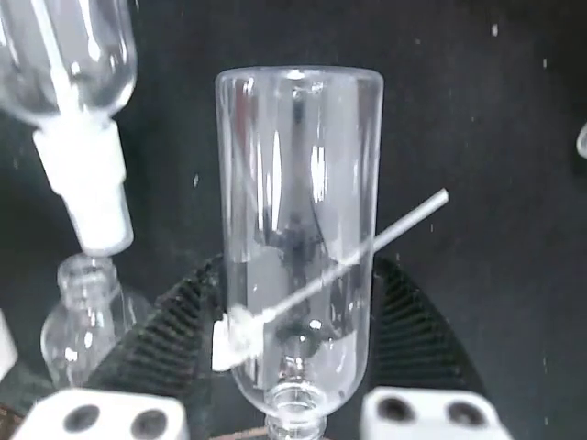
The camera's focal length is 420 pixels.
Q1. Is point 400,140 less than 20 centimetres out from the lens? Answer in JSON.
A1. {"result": true}

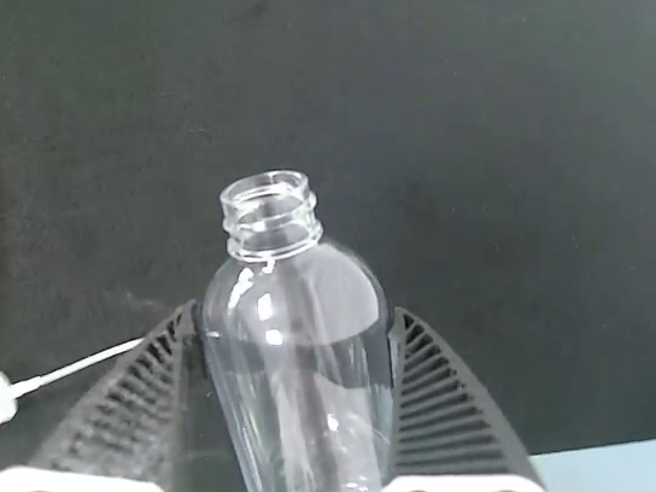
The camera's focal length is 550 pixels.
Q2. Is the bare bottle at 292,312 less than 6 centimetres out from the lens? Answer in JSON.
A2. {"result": false}

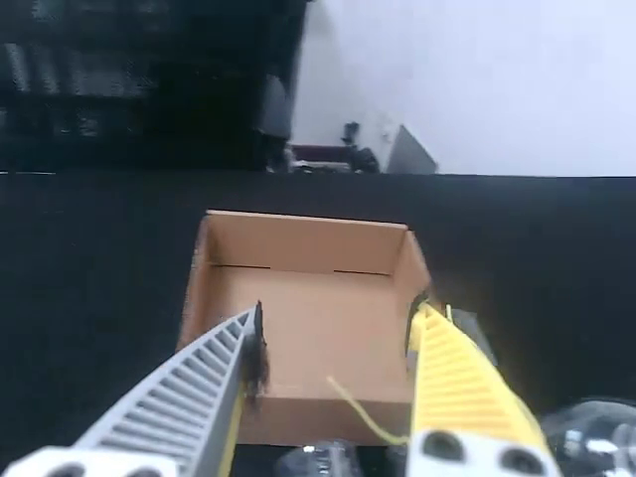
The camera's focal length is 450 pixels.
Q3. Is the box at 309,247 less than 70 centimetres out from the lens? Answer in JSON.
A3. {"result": true}

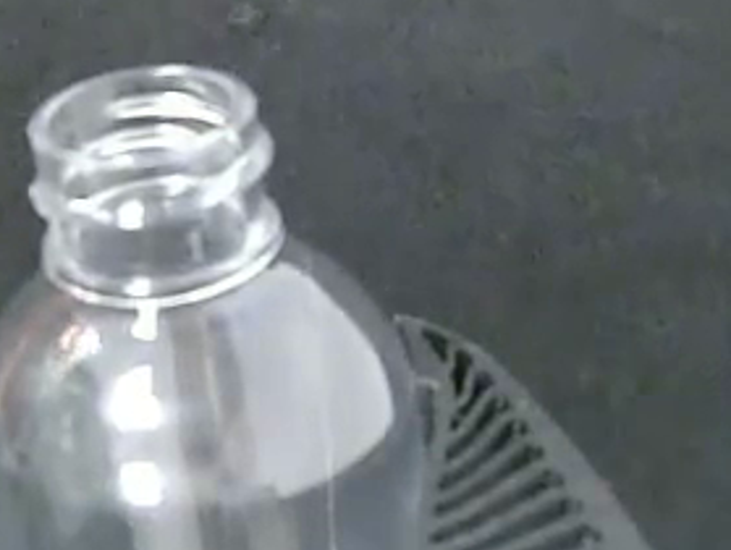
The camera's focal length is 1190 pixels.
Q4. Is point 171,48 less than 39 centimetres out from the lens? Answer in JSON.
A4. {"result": true}

